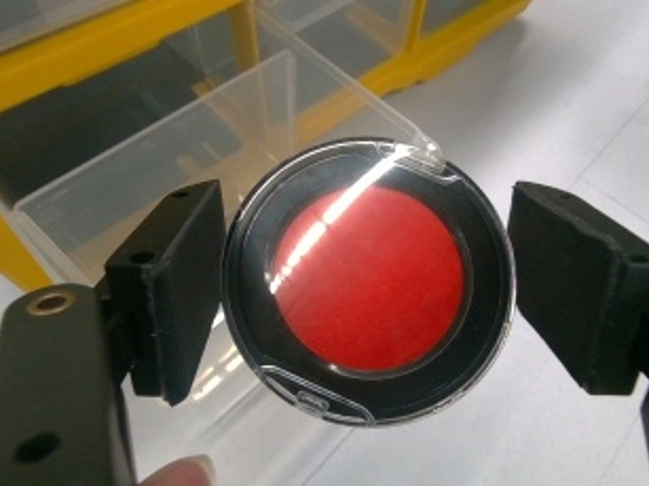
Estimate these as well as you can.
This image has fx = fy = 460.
gripper opening for the red disc	4cm
